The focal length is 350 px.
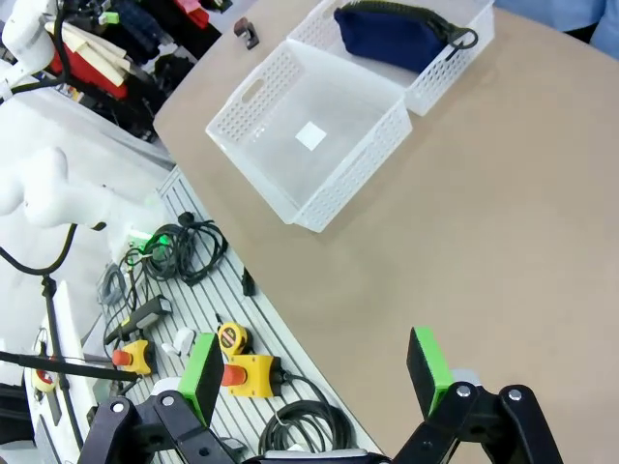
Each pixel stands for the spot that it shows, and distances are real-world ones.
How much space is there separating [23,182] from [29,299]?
1441mm

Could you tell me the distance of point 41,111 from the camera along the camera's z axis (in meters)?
1.31

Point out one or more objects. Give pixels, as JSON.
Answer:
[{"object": "baskets", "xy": [319, 184]}]

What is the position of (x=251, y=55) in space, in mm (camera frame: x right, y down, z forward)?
(-131, -416, 720)

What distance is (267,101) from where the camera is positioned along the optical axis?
0.60 m

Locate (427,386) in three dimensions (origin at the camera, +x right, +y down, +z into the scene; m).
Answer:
(0.039, 0.049, 0.105)

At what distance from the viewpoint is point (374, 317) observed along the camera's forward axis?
40.2cm

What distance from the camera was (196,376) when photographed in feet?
0.36

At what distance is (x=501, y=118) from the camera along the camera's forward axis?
1.263 feet

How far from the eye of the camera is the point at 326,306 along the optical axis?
1.441 ft

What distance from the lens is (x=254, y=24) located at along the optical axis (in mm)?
774

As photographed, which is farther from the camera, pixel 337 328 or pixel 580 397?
pixel 337 328

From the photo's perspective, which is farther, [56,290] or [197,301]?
[56,290]

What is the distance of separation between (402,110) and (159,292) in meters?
0.73

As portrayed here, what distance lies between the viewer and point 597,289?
0.28 m

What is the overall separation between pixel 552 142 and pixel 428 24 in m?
0.22

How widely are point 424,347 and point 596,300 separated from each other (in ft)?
0.98

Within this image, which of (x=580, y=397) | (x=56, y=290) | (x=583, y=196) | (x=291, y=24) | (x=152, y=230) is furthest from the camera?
(x=56, y=290)
